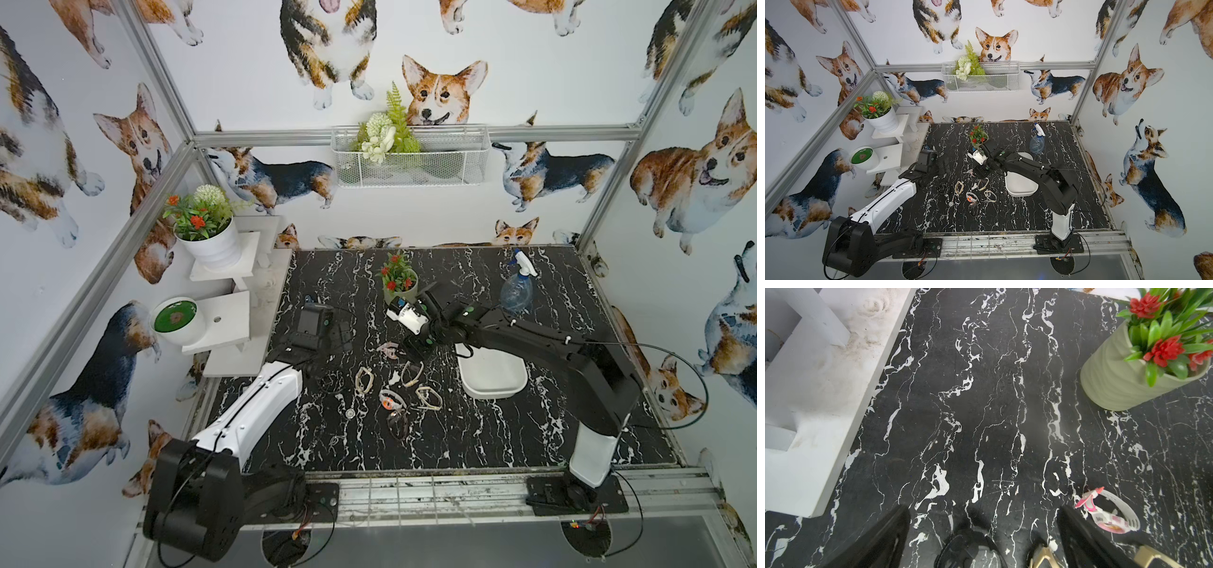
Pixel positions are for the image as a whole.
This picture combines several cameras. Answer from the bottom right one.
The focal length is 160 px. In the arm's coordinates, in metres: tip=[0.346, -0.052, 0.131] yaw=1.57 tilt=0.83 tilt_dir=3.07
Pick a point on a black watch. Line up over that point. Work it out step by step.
Black watch: at (971, 550)
Going straight down, the gripper lands at: (977, 499)
Offset right in the picture ≈ -0.008 m
Offset up in the picture ≈ -0.040 m
Picture right, in the arm's axes = (cos(yaw), sin(yaw)) = (cos(1.57), sin(1.57)) = (0.001, 1.000)
Picture up, in the arm's axes = (-sin(yaw), cos(yaw)) = (-1.000, 0.001)
Move = offset right · picture right + offset up · picture up = -0.008 · (0.001, 1.000) + (-0.040) · (-1.000, 0.001) = (0.040, -0.008) m
New position = tip + move = (0.346, -0.052) + (0.040, -0.008) = (0.386, -0.060) m
Length of the move = √(0.040² + (-0.008)²) = 0.041 m
Lined up before the move (within 0.02 m)? 0.041 ≥ 0.02, so no
